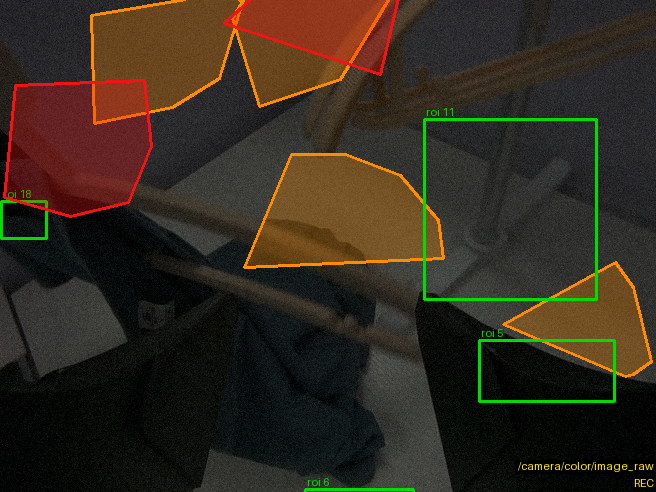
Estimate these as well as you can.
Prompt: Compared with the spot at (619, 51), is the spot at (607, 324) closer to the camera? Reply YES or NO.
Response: NO.

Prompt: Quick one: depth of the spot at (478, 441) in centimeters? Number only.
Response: 8.6

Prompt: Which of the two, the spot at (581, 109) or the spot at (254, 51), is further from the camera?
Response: spot at (254, 51)

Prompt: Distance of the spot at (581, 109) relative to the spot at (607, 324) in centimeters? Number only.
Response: 27.3

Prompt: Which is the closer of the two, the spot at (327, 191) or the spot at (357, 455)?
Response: spot at (357, 455)

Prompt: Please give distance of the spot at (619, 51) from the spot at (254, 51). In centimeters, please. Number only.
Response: 65.1

